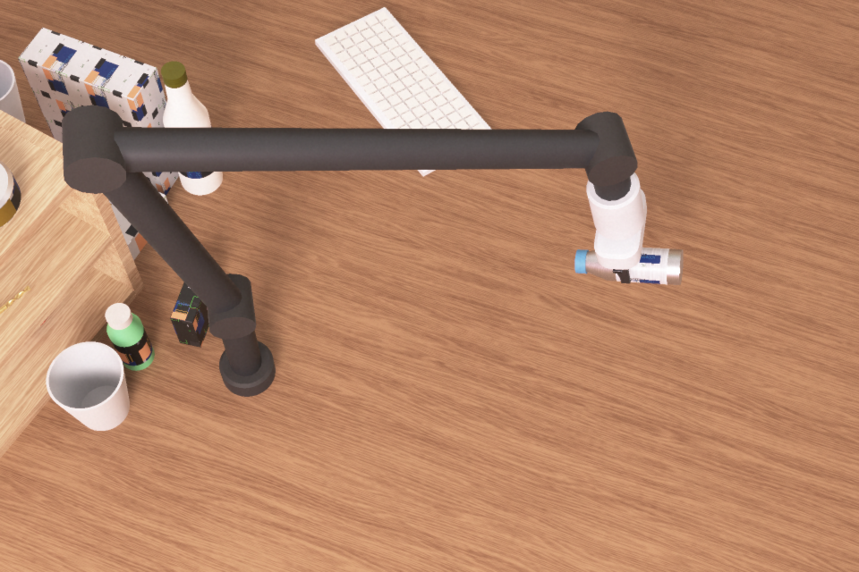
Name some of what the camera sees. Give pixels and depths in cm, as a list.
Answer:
- keyboard (396,77): 158.3 cm
- bottle (644,272): 126.8 cm

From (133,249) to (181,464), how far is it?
313 mm

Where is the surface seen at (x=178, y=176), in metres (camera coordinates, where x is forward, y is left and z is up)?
(1.499, 0.361, 0.158)

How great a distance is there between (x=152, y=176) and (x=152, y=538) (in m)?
0.500

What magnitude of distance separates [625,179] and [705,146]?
0.531 meters

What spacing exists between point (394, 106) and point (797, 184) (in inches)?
23.84

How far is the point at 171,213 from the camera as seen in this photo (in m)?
1.008

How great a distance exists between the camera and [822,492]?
1.299 meters

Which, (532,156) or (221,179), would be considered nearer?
(532,156)

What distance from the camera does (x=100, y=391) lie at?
132.8cm

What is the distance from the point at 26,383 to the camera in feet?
4.317

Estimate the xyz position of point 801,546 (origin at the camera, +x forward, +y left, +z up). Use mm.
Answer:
(1264, -451, -316)

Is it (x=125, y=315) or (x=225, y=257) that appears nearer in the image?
(x=125, y=315)

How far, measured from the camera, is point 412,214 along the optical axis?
1.482m

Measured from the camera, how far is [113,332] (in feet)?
4.163

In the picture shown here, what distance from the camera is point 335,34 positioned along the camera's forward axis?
1.621 m

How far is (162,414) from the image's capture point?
51.98 inches

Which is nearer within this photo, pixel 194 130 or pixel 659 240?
pixel 194 130
